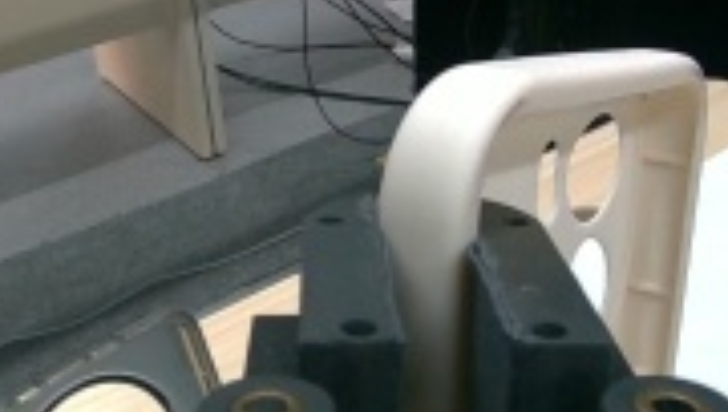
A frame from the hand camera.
Estimate the real-world distance between the spot at (592,393) and the spot at (228,353).
Around 16.7 inches

Checking: how far is the spot at (499,409) from my camera right now?
Around 3.2 inches

In this picture, how far from the camera is the spot at (721,385)?
Around 16.8 inches

camera to the spot at (653,163) distance pls
Around 6.4 inches

The spot at (592,393) or the spot at (66,70), farther from camera?
The spot at (66,70)

For the spot at (228,353) and the spot at (155,208), whose distance to the camera is larger?
The spot at (155,208)

